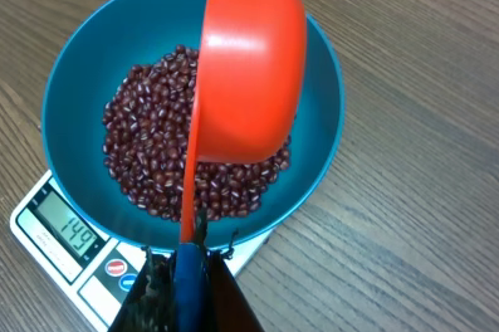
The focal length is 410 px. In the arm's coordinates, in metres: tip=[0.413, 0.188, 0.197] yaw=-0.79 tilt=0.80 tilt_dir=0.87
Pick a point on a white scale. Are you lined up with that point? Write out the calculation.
White scale: at (91, 262)
Spot straight below the gripper: (225, 282)
Error right in the picture ≈ -0.093 m
Error up in the picture ≈ 0.013 m
Picture right, in the arm's axes = (cos(yaw), sin(yaw)) = (cos(-0.79), sin(-0.79)) = (0.704, -0.710)
Picture up, in the arm's axes = (-sin(yaw), cos(yaw)) = (0.710, 0.704)
Move = error right · picture right + error up · picture up = -0.093 · (0.704, -0.710) + 0.013 · (0.710, 0.704) = (-0.056, 0.075) m
Target = tip + move = (0.413, 0.188) + (-0.056, 0.075) = (0.357, 0.263) m
Distance to move = √((-0.056)² + 0.075²) = 0.094 m
Lined up (within 0.02 m)? 0.094 ≥ 0.02, so no
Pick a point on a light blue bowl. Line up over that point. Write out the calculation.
Light blue bowl: at (148, 20)
Spot straight below the gripper: (225, 282)
Error right in the picture ≈ -0.045 m
Error up in the picture ≈ 0.165 m
Picture right, in the arm's axes = (cos(yaw), sin(yaw)) = (cos(-0.79), sin(-0.79)) = (0.704, -0.710)
Picture up, in the arm's axes = (-sin(yaw), cos(yaw)) = (0.710, 0.704)
Move = error right · picture right + error up · picture up = -0.045 · (0.704, -0.710) + 0.165 · (0.710, 0.704) = (0.085, 0.148) m
Target = tip + move = (0.413, 0.188) + (0.085, 0.148) = (0.498, 0.336) m
Distance to move = √(0.085² + 0.148²) = 0.171 m
Lined up already (within 0.02 m)? 0.171 ≥ 0.02, so no
